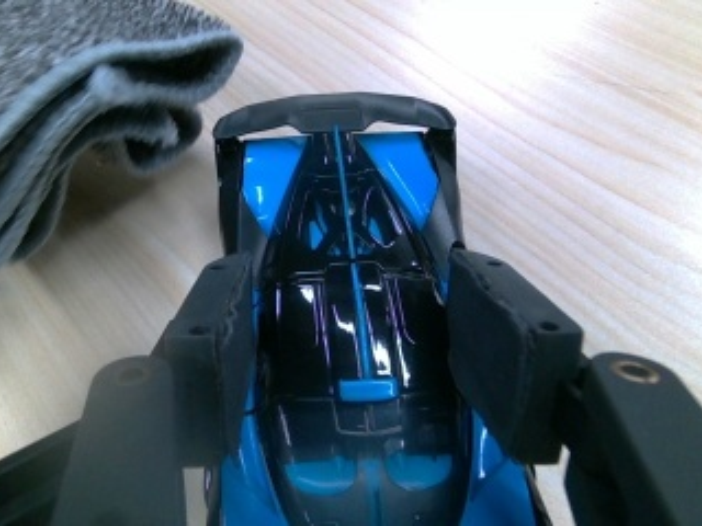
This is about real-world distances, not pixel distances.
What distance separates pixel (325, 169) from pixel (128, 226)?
The actual distance between pixel (325, 169) and pixel (128, 226) is close to 73 mm.

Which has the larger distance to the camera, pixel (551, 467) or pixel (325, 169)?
Between pixel (551, 467) and pixel (325, 169), the more distant from the lens is pixel (325, 169).

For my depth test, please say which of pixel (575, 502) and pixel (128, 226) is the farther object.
As for pixel (575, 502) and pixel (128, 226), the farther away is pixel (128, 226).

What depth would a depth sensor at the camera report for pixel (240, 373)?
In camera coordinates, pixel (240, 373) has a depth of 77 mm.

